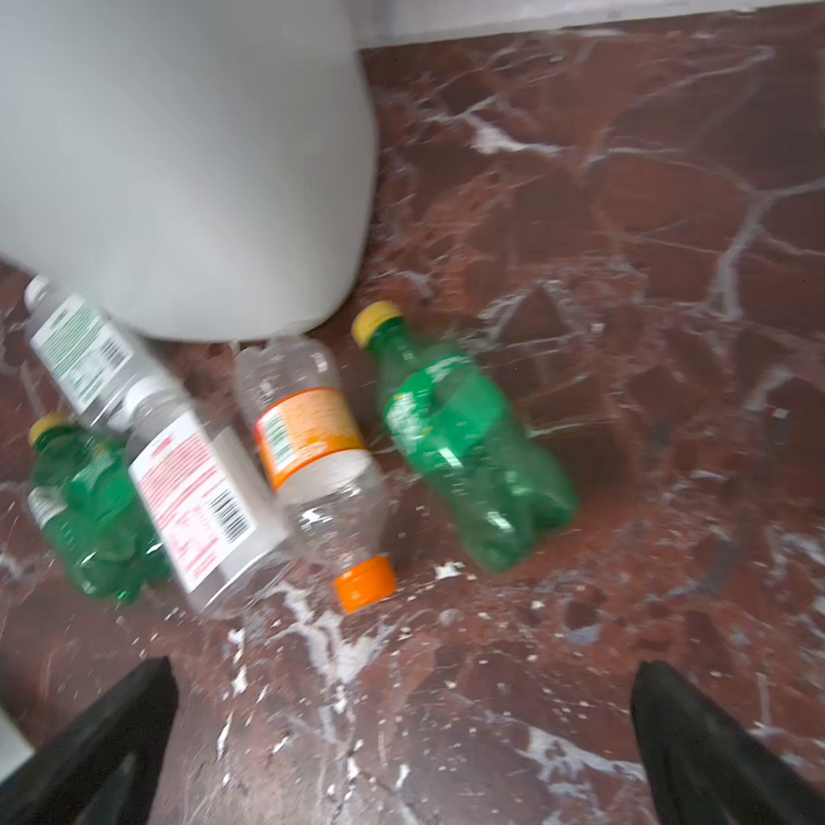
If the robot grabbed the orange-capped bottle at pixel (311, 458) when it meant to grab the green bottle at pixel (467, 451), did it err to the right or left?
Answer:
left
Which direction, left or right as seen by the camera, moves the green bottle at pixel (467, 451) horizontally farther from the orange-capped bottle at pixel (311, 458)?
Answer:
right
